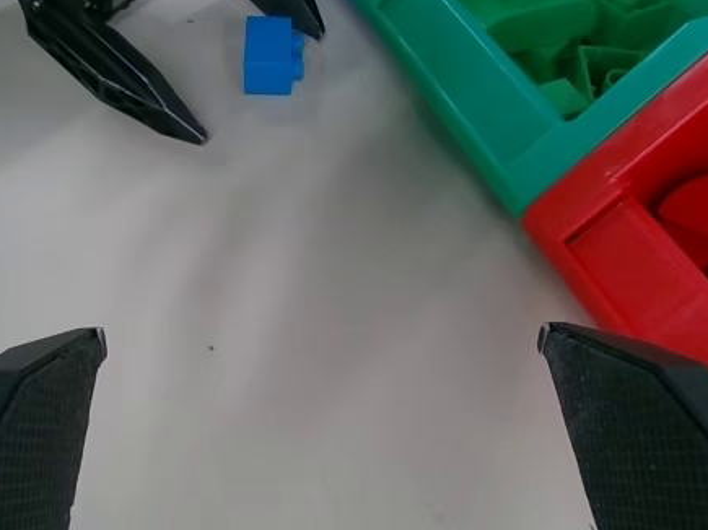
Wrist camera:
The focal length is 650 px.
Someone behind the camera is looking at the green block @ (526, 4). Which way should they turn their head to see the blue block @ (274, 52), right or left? left
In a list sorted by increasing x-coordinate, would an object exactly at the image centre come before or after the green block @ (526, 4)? before
